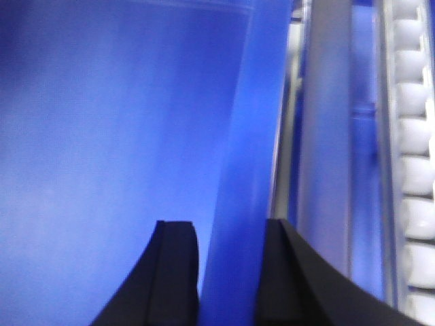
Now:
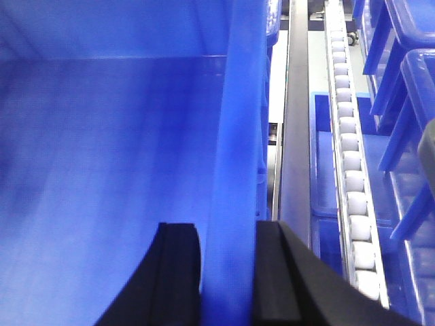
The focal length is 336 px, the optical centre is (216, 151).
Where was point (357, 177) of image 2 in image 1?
[414, 60]
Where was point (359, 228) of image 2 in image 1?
[413, 137]
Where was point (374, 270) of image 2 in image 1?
[431, 197]
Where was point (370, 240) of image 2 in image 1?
[427, 154]
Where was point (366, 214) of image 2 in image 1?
[423, 116]
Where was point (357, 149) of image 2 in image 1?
[415, 17]
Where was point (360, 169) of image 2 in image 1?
[418, 48]
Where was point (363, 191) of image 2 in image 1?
[420, 81]
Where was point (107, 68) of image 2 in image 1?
out of view
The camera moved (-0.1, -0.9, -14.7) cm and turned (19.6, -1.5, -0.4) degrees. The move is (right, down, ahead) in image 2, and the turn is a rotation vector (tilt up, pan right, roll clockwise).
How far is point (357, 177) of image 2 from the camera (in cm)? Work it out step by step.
In image 1: (414, 60)
Lens distortion: small
Corrected for the turn = (414, 60) rotated by (-19.6, 1.5, 0.4) degrees = (420, 178)
Shift in x = 420 - 357 = 63 px
Pixels from centre = 420 - 216 = 204 px
Depth = (focal length * move right - pixels from centre * move ahead) / shift = (336 * (-0.1) - 204 * (-14.7)) / 63 = (-33.6 - (-2998.8)) / 63 = 2965.2 / 63 = 47.1 cm
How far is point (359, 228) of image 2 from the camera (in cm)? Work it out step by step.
In image 1: (413, 137)
Lens distortion: small
Corrected for the turn = (413, 137) rotated by (-19.6, 1.5, 0.4) degrees = (434, 257)
Shift in x = 434 - 359 = 75 px
Pixels from centre = 434 - 216 = 218 px
Depth = (focal length * move right - pixels from centre * move ahead) / shift = (336 * (-0.1) - 218 * (-14.7)) / 75 = (-33.6 - (-3204.6)) / 75 = 3171 / 75 = 42.3 cm
